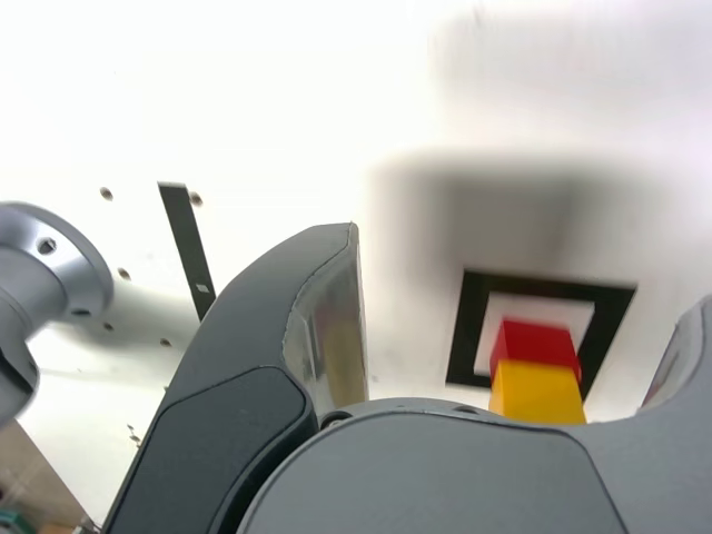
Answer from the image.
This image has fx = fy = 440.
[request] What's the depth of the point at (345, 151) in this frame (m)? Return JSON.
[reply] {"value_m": 0.233}
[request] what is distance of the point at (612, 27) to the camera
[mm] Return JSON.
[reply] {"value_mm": 178}
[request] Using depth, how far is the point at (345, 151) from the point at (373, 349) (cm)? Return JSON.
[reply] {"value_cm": 14.8}
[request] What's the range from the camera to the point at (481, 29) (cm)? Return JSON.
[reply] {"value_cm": 18.8}
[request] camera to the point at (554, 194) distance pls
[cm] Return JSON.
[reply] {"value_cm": 22.3}
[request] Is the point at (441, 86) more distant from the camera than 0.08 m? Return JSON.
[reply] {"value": true}
